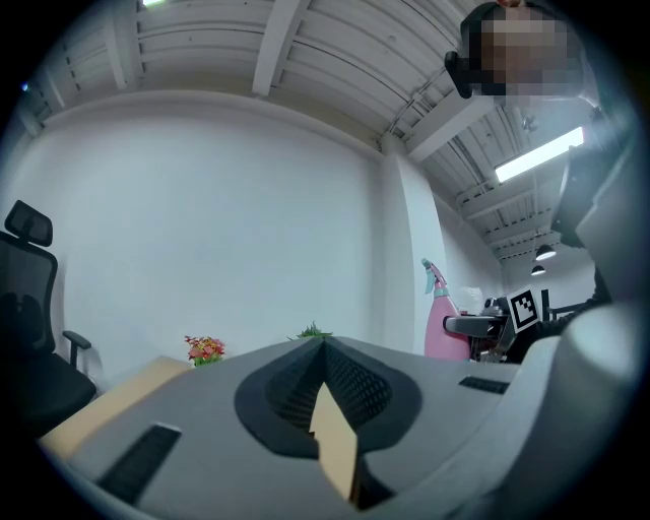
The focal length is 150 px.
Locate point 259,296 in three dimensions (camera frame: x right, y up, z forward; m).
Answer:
(-0.478, -0.251, 1.023)

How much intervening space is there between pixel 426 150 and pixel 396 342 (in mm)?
2530

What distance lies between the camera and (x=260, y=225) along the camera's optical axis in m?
1.131

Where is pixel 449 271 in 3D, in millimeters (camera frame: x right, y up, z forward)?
(2042, -180, 2153)

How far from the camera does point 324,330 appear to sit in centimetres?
118.6

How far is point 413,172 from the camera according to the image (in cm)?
180.3

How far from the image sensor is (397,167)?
66.12 inches

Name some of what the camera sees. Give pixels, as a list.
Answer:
- spray bottle (439, 319)

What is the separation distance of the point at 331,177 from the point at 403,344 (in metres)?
1.853

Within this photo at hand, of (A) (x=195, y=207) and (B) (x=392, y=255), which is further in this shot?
(B) (x=392, y=255)

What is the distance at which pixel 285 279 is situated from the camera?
1.137 metres

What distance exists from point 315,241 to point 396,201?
1.103 meters

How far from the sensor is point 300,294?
1.163m

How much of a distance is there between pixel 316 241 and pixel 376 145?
1.847m

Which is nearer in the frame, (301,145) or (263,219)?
(263,219)

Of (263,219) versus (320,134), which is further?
(320,134)

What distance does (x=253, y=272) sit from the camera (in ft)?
3.405

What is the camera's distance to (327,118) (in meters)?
1.565
